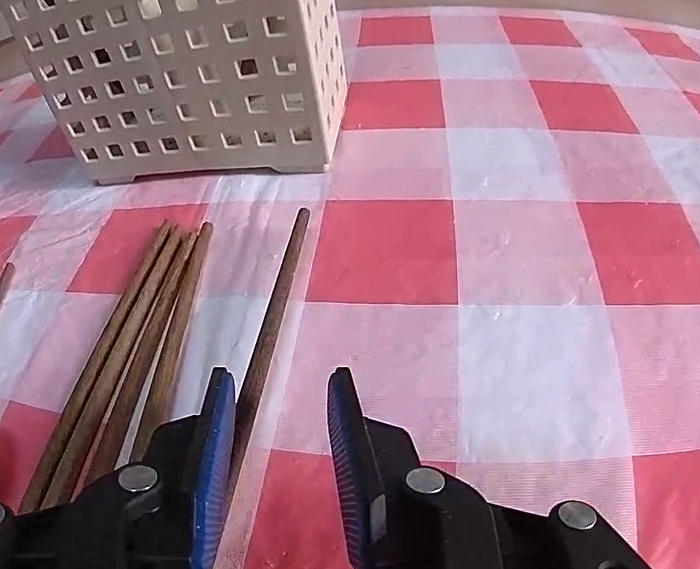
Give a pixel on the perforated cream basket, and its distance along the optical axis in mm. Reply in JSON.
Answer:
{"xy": [179, 51], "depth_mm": 187}

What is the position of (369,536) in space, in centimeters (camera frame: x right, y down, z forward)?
(0.4, 3.9, 7.0)

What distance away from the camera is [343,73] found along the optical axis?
263 mm

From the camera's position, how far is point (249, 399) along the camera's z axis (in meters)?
0.160

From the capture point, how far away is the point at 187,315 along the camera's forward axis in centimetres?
18.6

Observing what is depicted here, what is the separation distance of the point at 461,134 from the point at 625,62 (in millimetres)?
168

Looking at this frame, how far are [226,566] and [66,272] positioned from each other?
6.26 inches

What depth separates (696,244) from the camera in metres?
0.181

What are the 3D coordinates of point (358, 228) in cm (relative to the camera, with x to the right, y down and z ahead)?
(0.4, -2.3, 20.8)

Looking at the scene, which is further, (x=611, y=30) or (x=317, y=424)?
(x=611, y=30)

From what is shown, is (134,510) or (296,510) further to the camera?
(296,510)

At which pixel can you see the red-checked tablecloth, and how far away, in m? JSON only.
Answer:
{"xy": [519, 255], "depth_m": 0.189}

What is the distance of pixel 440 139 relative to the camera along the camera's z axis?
24.5 cm

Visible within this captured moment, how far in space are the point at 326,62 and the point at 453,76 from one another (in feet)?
0.353

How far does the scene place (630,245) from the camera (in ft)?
0.610

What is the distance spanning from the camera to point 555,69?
288 mm

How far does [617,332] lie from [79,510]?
0.169 metres

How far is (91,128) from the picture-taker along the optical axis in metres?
0.224
